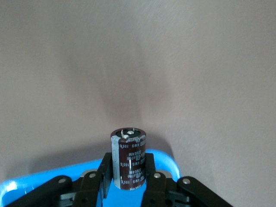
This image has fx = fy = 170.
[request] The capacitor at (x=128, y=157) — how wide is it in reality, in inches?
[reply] 1.1 inches
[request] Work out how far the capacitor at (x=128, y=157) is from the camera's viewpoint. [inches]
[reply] 5.3 inches
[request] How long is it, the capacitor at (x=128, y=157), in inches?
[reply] 2.1 inches
